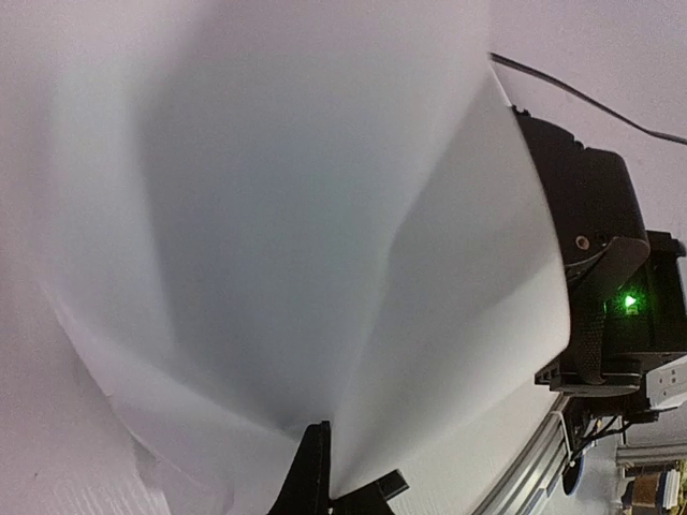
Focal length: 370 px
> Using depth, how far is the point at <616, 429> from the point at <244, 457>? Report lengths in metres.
0.565m.
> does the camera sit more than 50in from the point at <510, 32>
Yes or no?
No.
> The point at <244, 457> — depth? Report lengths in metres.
0.144m.
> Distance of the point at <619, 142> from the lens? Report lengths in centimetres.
48.9cm.
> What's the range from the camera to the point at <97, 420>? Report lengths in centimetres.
14.7cm.
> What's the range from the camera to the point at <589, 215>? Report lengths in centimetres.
8.5cm.
